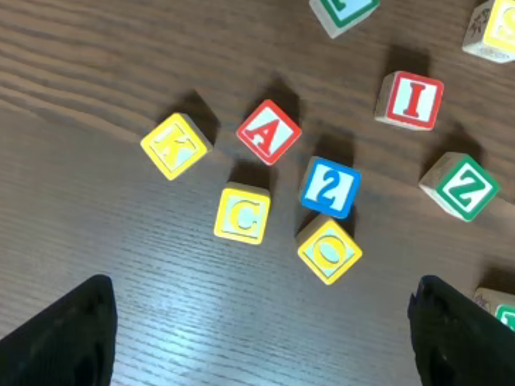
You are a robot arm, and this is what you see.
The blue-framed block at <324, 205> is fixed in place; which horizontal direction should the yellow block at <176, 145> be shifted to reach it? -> right
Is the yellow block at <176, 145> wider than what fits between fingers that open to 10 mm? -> yes
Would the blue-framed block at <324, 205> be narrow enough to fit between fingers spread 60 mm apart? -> yes
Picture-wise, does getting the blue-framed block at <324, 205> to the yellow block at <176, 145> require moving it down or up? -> up
